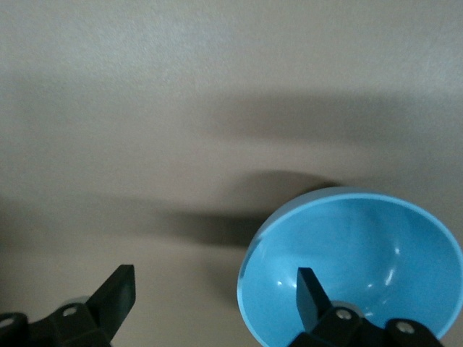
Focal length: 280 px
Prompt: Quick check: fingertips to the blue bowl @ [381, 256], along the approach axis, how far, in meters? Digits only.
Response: 0.044

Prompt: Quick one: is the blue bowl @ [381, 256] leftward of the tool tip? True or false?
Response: False.

